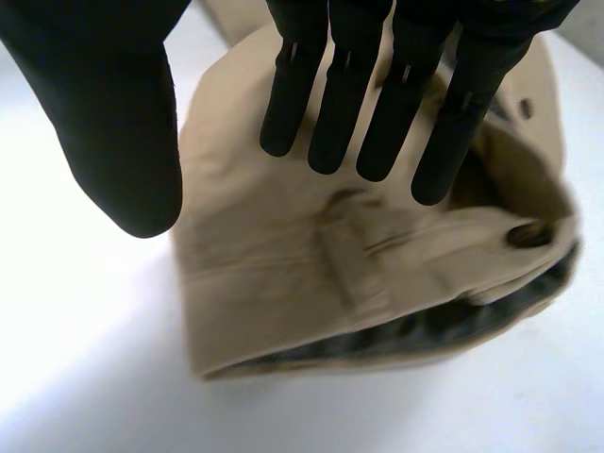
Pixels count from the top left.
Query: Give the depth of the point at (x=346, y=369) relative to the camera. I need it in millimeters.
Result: 182
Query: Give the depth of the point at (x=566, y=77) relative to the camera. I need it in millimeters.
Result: 499
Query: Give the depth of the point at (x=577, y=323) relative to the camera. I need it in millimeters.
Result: 244
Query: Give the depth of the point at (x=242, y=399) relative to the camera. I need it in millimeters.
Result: 164
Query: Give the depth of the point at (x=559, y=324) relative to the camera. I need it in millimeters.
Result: 240
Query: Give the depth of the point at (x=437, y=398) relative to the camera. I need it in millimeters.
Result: 187
